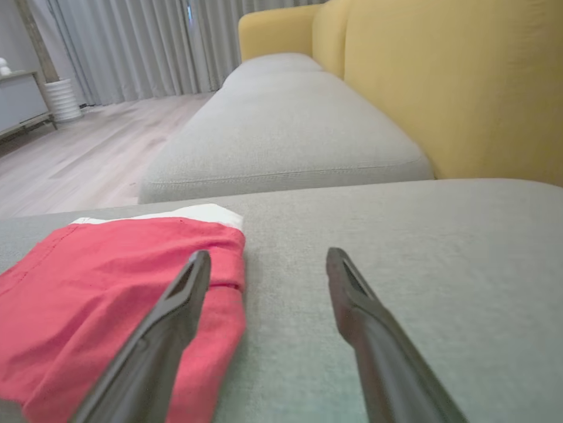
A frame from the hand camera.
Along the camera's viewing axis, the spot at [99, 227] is 0.220 m out.
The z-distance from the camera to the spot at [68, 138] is 2.196 m.
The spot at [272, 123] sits 0.647 m from the camera.
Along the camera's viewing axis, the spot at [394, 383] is 0.061 m out.
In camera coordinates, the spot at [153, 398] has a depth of 0.058 m.
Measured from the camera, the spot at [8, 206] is 1.253 m away.
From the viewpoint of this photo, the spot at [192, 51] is 3.202 m away.
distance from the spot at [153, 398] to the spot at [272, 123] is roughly 0.633 m
